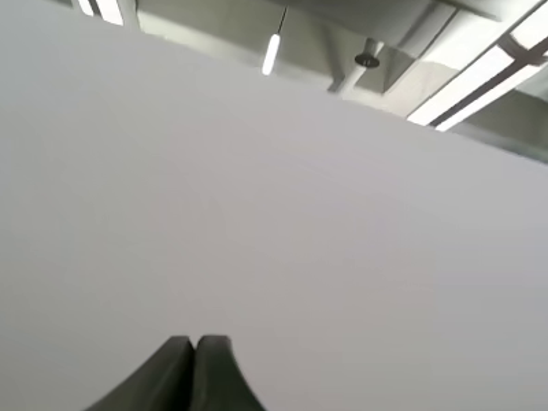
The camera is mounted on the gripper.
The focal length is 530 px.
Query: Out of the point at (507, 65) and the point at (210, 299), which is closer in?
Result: point at (210, 299)
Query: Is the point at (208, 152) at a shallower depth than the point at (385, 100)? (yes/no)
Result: yes
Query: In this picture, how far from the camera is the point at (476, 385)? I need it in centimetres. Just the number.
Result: 40.0
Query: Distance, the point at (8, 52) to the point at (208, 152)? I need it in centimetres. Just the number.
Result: 16.6
